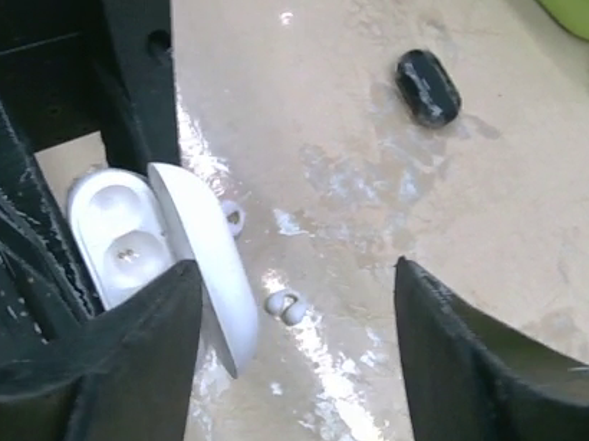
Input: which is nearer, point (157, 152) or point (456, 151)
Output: Point (157, 152).
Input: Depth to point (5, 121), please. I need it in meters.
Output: 0.140 meters.
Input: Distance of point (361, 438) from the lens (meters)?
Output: 0.394 meters.
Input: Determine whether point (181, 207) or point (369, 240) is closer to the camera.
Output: Point (181, 207).
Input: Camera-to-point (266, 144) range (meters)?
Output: 0.431 meters.
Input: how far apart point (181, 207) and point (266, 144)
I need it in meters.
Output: 0.292 meters.
